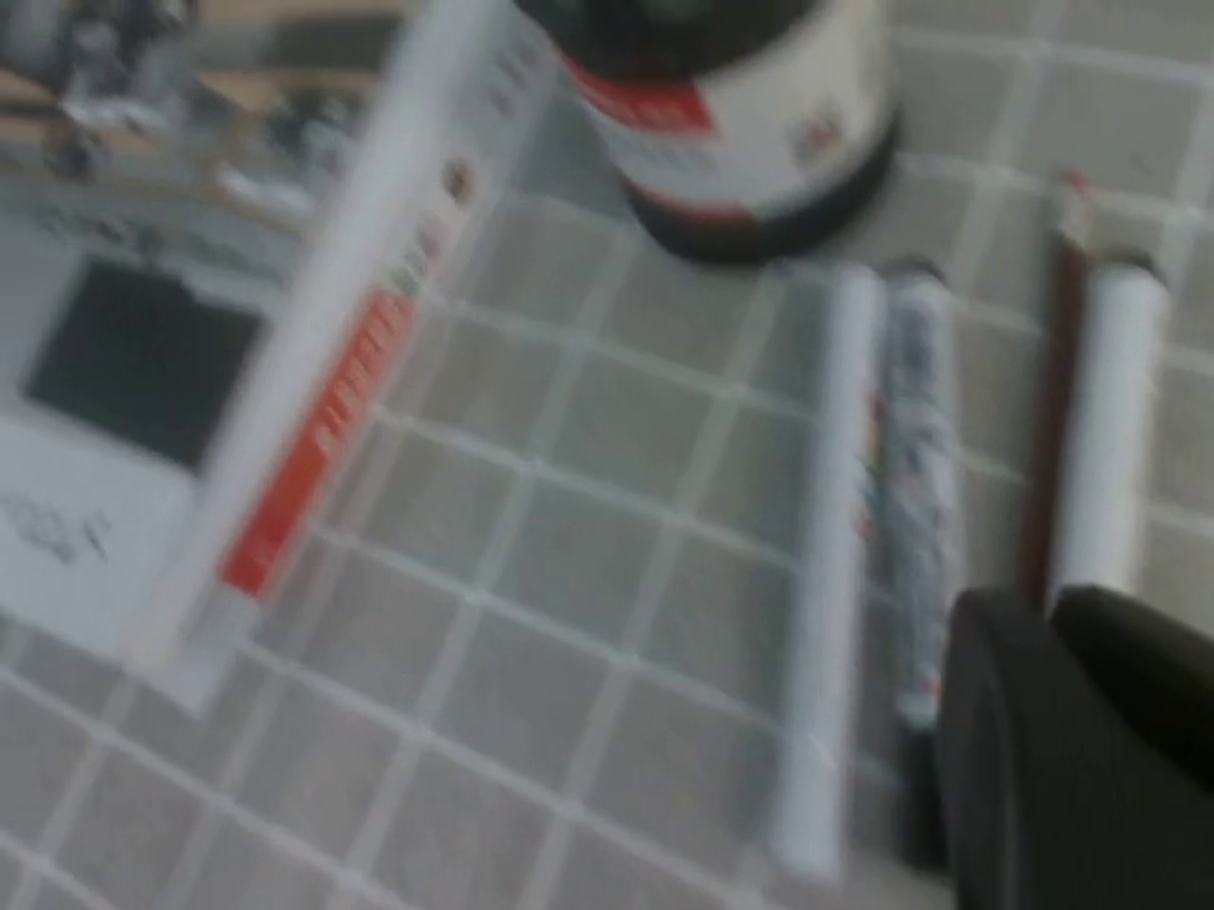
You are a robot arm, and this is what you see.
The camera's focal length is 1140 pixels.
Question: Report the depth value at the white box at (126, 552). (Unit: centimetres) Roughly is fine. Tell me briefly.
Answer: That's 32 centimetres.

